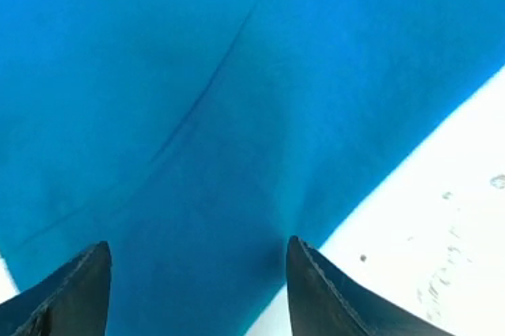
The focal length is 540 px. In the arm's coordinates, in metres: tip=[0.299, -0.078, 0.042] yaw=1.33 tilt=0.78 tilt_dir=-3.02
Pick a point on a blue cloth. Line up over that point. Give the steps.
Blue cloth: pixel (172, 60)
Spot straight below the gripper: (211, 243)
Gap right in the picture ≈ -0.012 m
Gap up in the picture ≈ 0.055 m
Picture right, in the arm's axes = (cos(yaw), sin(yaw)) = (cos(1.33), sin(1.33)) = (0.238, 0.971)
Picture up, in the arm's axes = (-sin(yaw), cos(yaw)) = (-0.971, 0.238)
Move = gap right · picture right + gap up · picture up = -0.012 · (0.238, 0.971) + 0.055 · (-0.971, 0.238) = (-0.056, 0.001) m
Goal = tip + move = (0.299, -0.078) + (-0.056, 0.001) = (0.243, -0.077) m
Length of the move = √((-0.056)² + 0.001²) = 0.056 m
Lined up before moving (within 0.02 m)? 0.056 ≥ 0.02, so no
